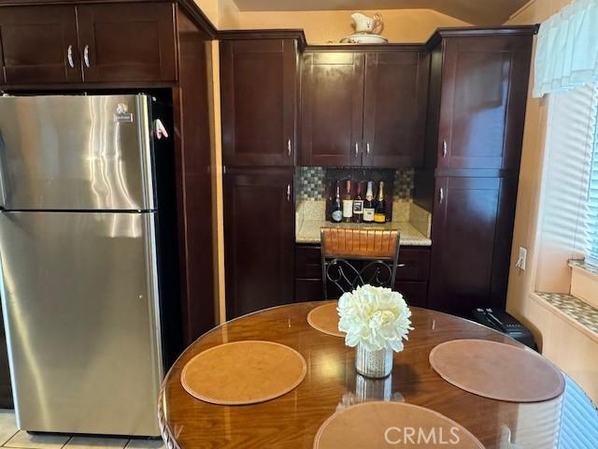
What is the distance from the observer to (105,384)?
1.82 m

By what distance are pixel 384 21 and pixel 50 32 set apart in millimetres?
2027

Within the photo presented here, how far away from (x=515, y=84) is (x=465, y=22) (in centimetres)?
75

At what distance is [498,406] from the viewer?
919 millimetres

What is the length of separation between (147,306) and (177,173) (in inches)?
25.0

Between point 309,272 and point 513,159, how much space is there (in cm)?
139

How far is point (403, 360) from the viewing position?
44.5 inches

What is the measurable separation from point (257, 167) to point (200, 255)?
2.17 ft

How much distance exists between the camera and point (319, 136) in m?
2.56

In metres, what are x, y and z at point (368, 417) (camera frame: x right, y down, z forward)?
(0.16, 0.44, 0.88)

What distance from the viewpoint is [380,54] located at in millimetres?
2447

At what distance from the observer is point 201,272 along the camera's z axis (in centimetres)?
220

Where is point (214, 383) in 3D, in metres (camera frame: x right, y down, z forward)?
(-0.22, 0.41, 1.00)

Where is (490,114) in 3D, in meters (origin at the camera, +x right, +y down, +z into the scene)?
(1.10, -0.63, 2.23)

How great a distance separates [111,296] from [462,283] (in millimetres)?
1987

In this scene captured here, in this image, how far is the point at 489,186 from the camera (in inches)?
90.3

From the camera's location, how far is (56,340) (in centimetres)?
180

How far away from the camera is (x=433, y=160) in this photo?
234 cm

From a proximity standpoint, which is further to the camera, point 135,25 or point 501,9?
point 501,9

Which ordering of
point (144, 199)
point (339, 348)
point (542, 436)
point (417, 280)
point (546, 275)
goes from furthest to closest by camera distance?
point (417, 280) > point (546, 275) > point (144, 199) > point (339, 348) > point (542, 436)

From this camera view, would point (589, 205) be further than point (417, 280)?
No

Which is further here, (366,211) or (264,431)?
(366,211)

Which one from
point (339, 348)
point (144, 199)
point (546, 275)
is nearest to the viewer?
point (339, 348)
